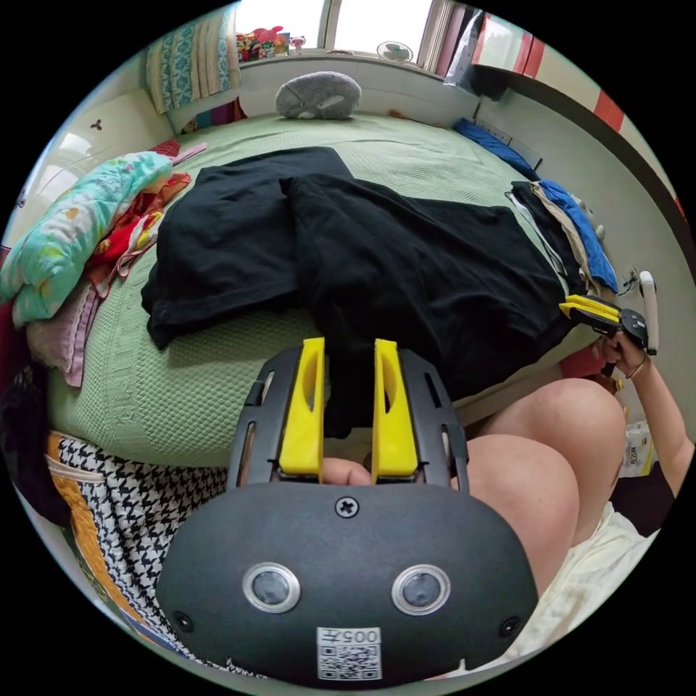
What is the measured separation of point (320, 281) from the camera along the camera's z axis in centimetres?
19.7

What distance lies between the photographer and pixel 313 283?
20.0 centimetres

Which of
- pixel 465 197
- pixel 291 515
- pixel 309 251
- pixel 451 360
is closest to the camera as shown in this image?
pixel 291 515

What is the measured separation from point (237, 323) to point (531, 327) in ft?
1.578

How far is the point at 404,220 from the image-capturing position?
0.274 metres

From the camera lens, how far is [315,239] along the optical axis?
20.7cm

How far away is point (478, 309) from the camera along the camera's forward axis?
263mm

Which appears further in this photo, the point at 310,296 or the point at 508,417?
the point at 508,417

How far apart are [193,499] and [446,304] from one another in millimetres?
657

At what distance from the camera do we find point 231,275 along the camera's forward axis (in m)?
0.207

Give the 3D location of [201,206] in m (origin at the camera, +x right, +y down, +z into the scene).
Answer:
(-0.230, -0.224, 0.213)

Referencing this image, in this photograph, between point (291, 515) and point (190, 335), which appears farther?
point (190, 335)

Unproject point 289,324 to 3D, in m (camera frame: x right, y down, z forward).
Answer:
(-0.076, -0.035, 0.245)

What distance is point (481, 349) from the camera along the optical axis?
0.267 m

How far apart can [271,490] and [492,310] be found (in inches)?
13.51

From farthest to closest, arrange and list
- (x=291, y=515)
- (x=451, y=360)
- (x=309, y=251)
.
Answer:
(x=451, y=360)
(x=309, y=251)
(x=291, y=515)

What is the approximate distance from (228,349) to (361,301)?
0.567ft

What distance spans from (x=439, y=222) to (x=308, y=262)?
0.942ft

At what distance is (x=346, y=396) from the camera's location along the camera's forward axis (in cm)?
22.8

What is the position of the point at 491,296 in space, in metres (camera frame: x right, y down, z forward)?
(0.221, -0.087, 0.267)

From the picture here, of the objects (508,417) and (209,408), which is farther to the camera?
(508,417)

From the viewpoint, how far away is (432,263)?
271 mm

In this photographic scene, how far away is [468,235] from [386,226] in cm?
21.4
